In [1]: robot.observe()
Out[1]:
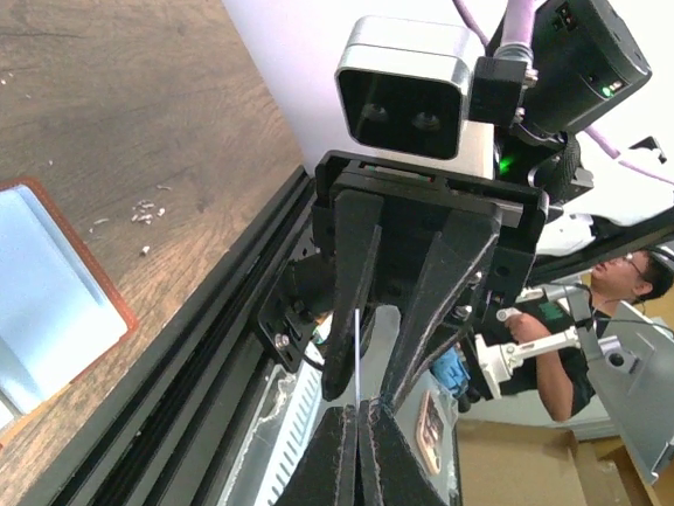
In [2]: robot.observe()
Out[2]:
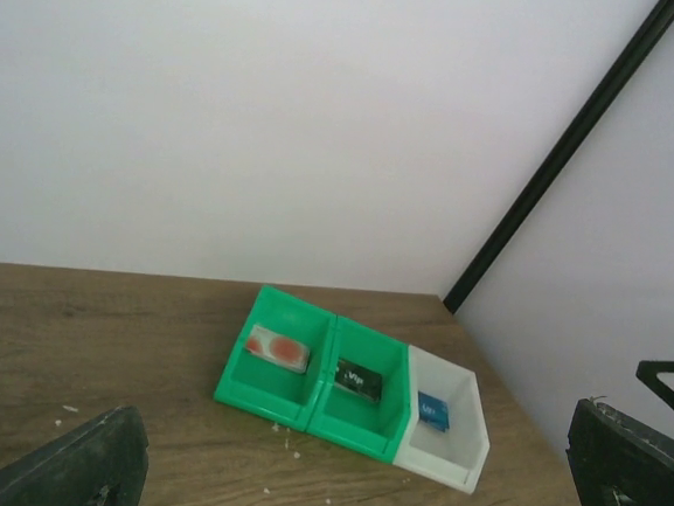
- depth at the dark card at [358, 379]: 69.7 cm
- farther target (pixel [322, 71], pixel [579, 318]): Pixel [579, 318]
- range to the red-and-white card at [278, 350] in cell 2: 68.4 cm
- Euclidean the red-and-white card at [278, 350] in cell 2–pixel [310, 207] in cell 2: 23.5 cm
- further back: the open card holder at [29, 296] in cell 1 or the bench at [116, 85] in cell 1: The bench
